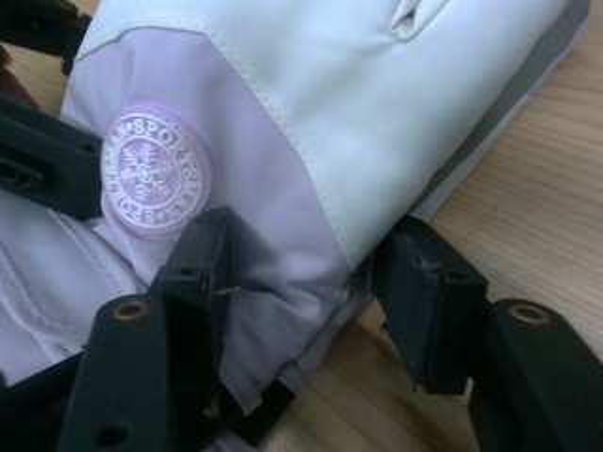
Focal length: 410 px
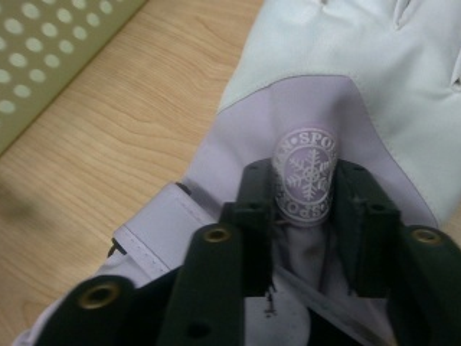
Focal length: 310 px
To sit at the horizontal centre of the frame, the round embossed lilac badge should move left.
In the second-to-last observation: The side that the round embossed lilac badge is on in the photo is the left.
